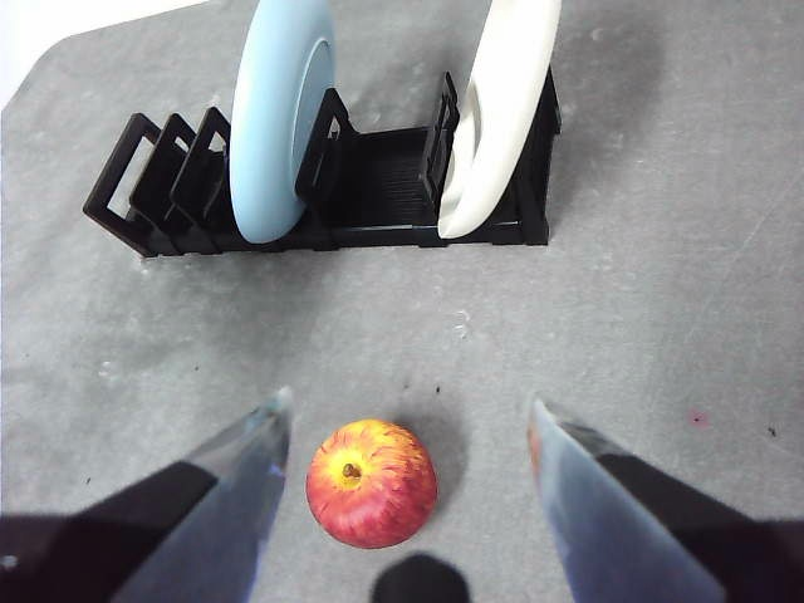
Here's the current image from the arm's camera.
For a 3 centimetres opening, is the apple narrow enough?

Nope.

Range to the apple?

30.6 centimetres.

